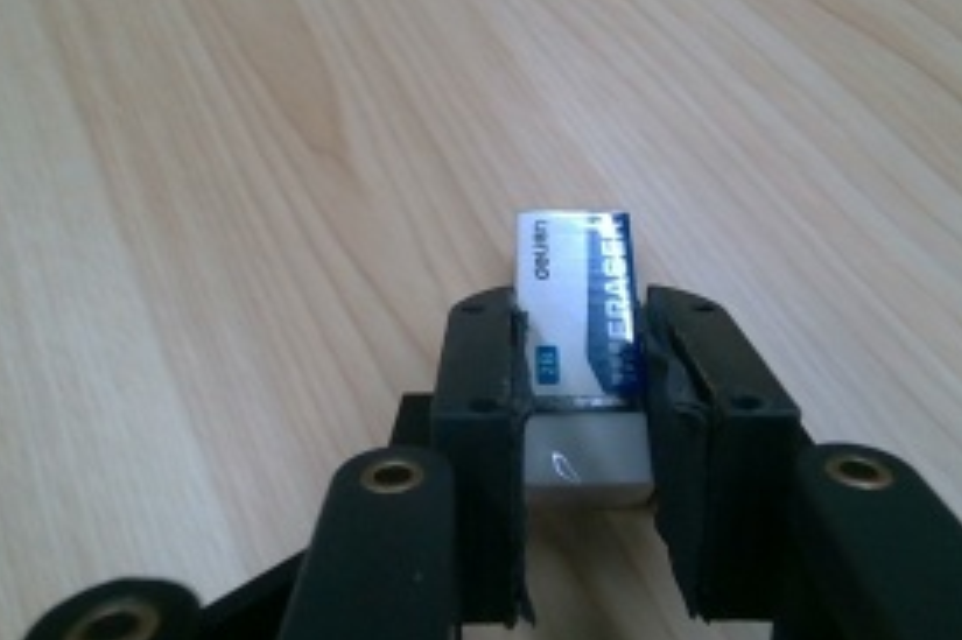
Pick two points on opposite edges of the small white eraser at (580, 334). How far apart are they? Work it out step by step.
Physical span ~ 3.5 cm
Opposite edges: (574, 212), (590, 502)
Span in pixels = sqrt((590 - 574)**2 + (502 - 212)**2) = 290 px
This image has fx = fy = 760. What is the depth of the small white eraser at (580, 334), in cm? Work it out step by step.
Distance = focal length * physical span / span in pixels = 760 * 3.5 / 290 = 9.2 cm
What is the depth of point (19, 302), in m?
0.12
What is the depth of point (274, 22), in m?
0.15
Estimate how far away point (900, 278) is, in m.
0.12
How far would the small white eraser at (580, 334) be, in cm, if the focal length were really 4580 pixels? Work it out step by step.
Distance = focal length * physical span / span in pixels = 4580 * 3.5 / 290 = 55.3 cm
